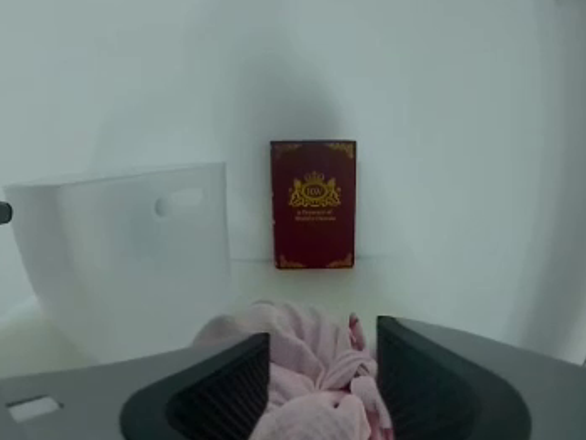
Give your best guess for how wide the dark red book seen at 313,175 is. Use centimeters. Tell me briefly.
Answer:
The dark red book seen at 313,175 is approximately 16.9cm in width.
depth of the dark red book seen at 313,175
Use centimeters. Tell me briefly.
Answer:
The dark red book seen at 313,175 lies at roughly 49.9cm from the camera.
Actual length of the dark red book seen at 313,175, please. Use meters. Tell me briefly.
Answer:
The estimated length of the dark red book seen at 313,175 is 0.266m.
